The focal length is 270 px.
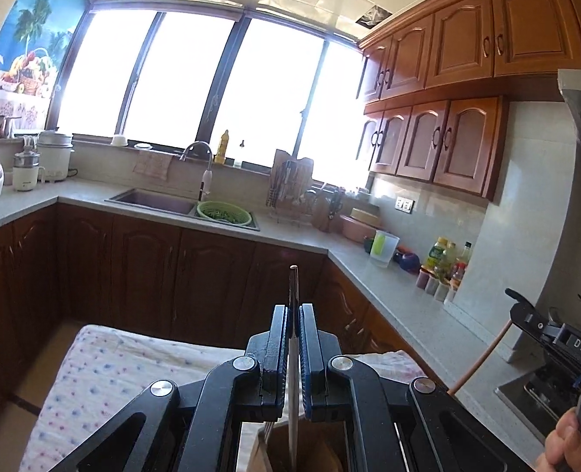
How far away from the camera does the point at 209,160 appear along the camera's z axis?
1.504 m

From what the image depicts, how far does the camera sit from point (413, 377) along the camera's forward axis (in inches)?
21.10

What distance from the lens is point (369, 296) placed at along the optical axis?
0.901 meters

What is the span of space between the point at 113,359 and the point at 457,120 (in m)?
1.375

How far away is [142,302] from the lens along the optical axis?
1.178m

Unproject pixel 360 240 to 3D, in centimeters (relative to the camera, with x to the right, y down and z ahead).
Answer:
(43.0, 2.8, 161.1)

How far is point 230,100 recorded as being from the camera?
5.500 feet

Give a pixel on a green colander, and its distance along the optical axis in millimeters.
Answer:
(223,213), 1392 millimeters

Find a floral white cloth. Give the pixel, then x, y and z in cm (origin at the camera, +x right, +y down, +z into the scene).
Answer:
(99, 376), at (-31.7, 23.0, 31.5)

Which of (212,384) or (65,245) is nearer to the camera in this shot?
(212,384)

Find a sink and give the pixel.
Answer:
(156, 202)

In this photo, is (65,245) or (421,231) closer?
(65,245)

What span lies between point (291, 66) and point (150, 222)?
1.476 meters

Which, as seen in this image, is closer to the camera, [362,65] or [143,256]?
[143,256]

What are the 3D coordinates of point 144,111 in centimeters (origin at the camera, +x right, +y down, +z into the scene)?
(-103.1, -89.0, 155.7)

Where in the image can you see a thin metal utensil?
(292,376)

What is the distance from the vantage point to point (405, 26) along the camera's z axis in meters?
1.102

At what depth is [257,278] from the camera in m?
1.282

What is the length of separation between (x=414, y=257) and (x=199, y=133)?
155.9 centimetres

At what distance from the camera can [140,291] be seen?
116.0cm

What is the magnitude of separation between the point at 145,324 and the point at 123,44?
1965 mm
